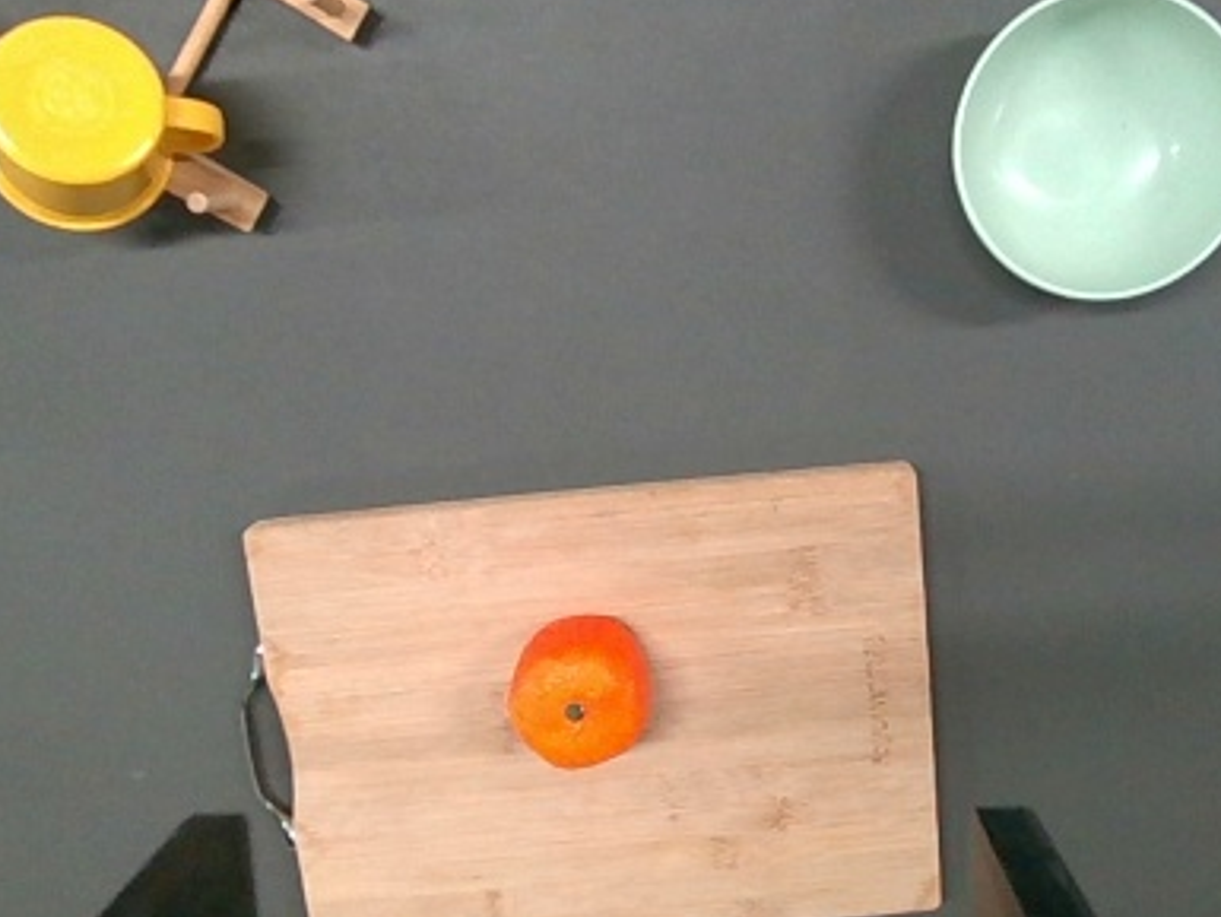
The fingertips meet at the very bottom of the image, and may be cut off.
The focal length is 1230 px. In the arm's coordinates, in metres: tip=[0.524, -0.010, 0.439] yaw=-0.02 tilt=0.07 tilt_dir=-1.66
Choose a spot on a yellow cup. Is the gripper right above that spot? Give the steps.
Yellow cup: at (84, 128)
Where the gripper would land: (678, 411)
Gap right in the image ≈ -0.227 m
Gap up in the image ≈ 0.131 m
Image right, in the arm's axes = (cos(yaw), sin(yaw)) = (cos(-0.02), sin(-0.02)) = (1.000, -0.020)
Image up, in the arm's axes = (-sin(yaw), cos(yaw)) = (0.020, 1.000)
Move = gap right × image right + gap up × image up = -0.227 × (1.000, -0.020) + 0.131 × (0.020, 1.000) = (-0.224, 0.136) m
Target = tip + move = (0.524, -0.010) + (-0.224, 0.136) = (0.300, 0.126) m
Distance to move = √((-0.224)² + 0.136²) = 0.262 m
Lined up (within 0.02 m)? 0.262 ≥ 0.02, so no
